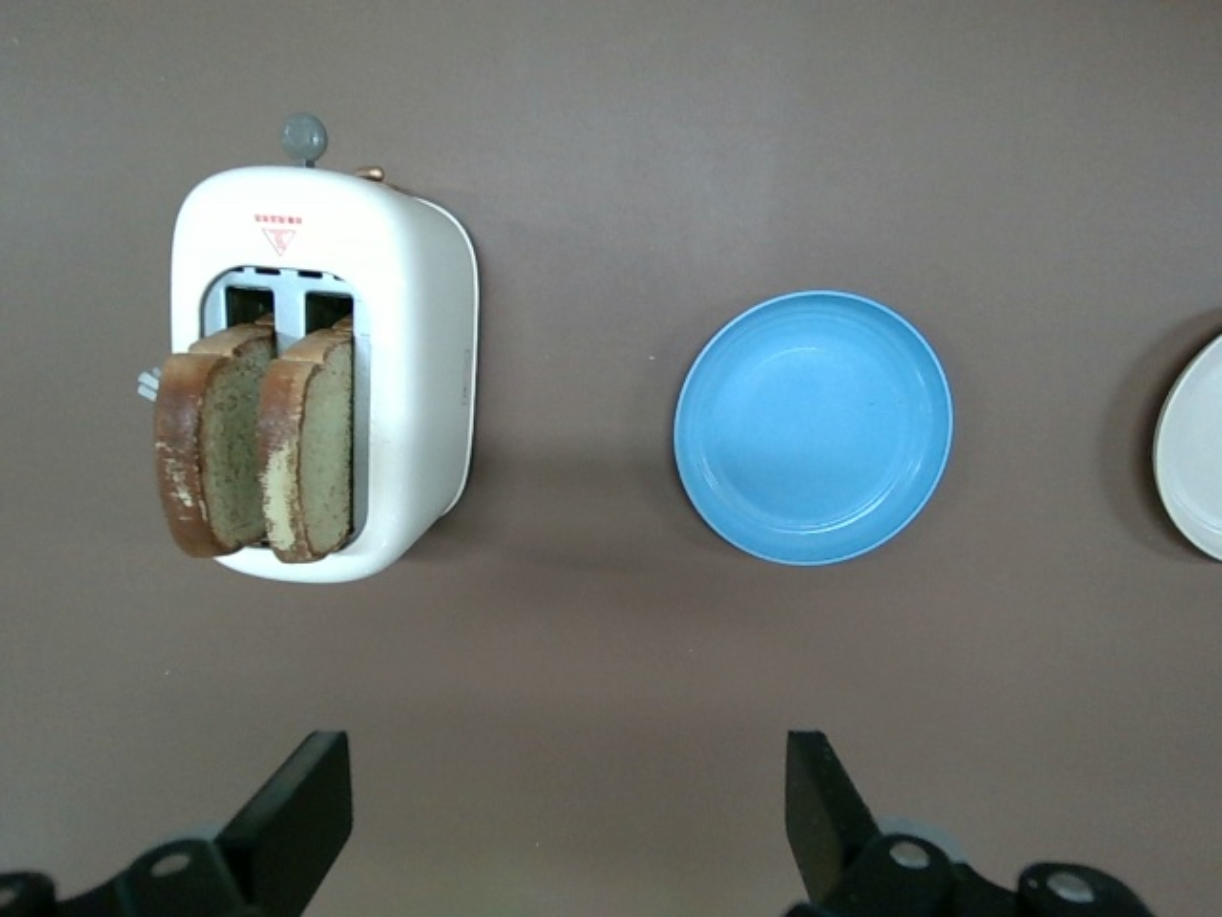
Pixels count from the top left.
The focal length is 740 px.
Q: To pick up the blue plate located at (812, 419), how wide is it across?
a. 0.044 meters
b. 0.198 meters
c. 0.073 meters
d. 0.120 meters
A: b
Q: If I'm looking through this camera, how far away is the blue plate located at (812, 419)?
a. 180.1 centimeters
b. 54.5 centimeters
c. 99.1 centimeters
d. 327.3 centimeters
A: b
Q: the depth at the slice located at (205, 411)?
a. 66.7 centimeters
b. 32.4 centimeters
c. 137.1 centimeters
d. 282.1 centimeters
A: b
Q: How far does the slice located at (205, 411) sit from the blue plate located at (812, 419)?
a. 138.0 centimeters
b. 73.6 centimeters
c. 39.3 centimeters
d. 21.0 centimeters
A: c
